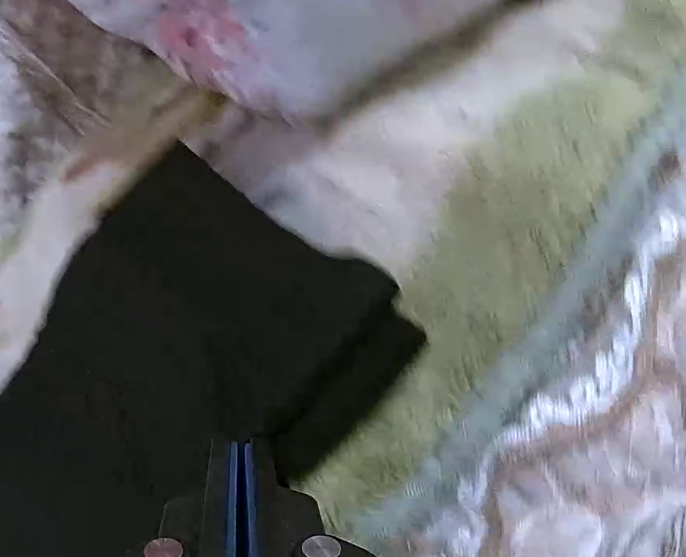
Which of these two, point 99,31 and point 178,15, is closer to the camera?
point 178,15

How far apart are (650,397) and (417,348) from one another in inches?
3.07

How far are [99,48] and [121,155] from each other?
0.654 feet

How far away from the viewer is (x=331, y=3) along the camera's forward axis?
174 millimetres

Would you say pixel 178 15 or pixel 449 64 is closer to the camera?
pixel 449 64

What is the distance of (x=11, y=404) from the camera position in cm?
21.8

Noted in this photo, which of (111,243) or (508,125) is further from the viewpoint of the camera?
(111,243)

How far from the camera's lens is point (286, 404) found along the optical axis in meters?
0.14

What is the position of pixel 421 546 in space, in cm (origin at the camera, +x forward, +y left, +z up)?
(12.6, -2.6, -7.6)

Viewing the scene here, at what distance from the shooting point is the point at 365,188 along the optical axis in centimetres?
19.1

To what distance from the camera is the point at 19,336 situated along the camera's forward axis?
0.943 feet

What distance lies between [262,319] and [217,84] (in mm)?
214

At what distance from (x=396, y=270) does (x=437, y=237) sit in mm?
18

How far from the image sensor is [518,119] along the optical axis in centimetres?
16.8

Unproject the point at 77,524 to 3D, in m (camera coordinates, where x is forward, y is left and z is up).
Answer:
(0.157, 0.103, -0.099)

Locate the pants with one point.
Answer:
(175, 337)

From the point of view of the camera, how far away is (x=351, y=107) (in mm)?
231

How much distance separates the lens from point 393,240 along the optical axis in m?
0.17
